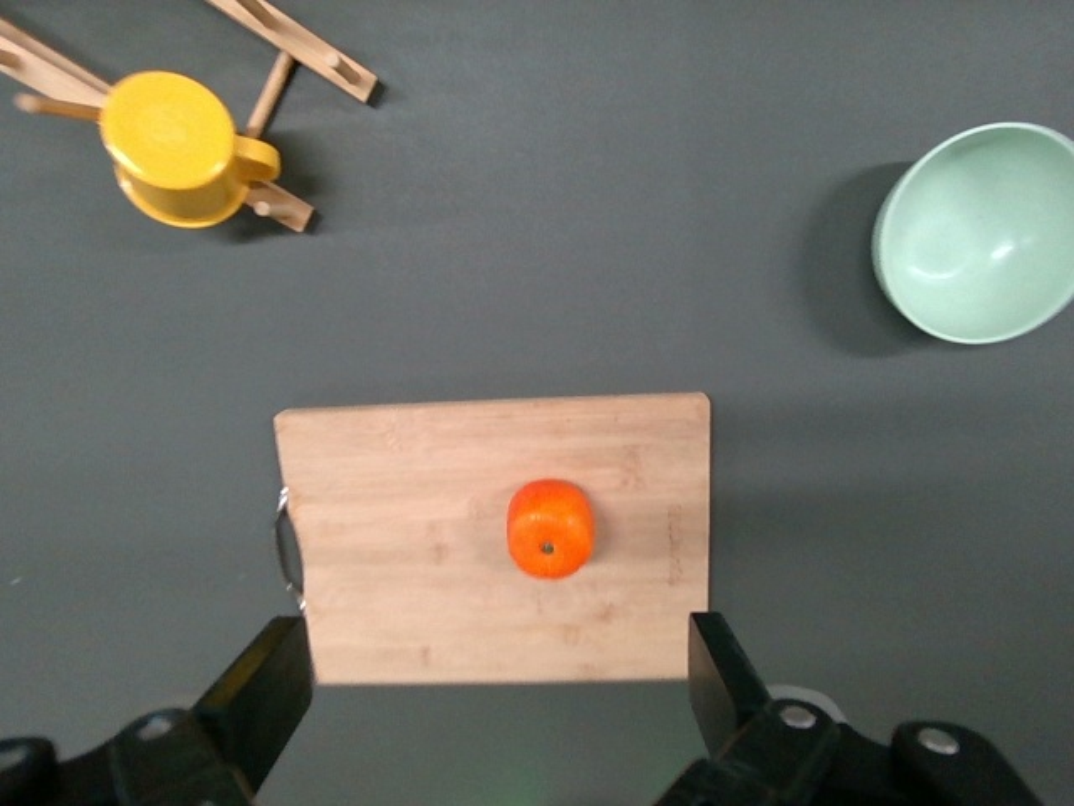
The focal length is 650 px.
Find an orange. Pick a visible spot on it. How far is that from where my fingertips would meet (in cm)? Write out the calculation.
Where the fingertips would meet: pixel (501, 656), depth ≈ 16.4 cm
Orange: pixel (551, 528), depth ≈ 44.6 cm
Ahead = object depth − fingertip depth = 44.6 − 16.4 = 28.2 cm
Right of the fingertips ≈ 1.7 cm
Down from the fingertips ≈ 1.8 cm
Total distance = √(ahead² + right² + down²) = √(28.2² + 1.7² + 1.8²) = 28.3 cm
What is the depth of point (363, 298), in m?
0.485
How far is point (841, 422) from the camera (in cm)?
49.1
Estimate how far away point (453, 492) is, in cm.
50.6
